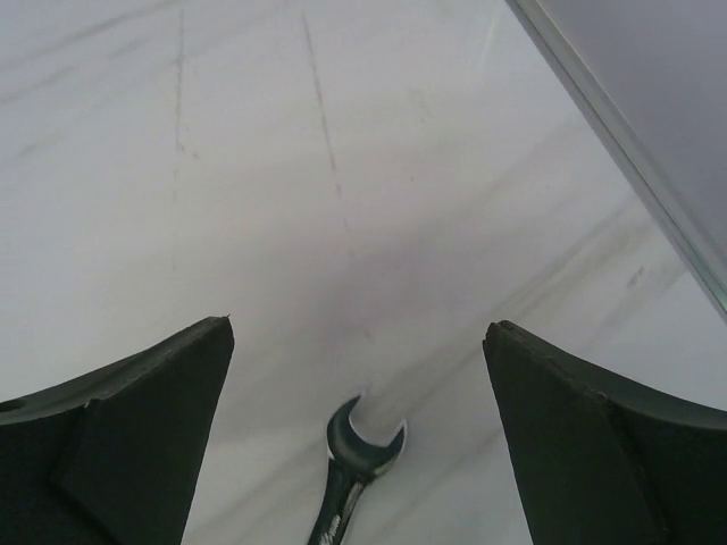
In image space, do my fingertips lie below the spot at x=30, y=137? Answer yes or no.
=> Yes.
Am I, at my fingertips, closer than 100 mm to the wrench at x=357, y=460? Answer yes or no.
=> Yes.
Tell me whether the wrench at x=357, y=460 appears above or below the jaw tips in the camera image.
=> Below.
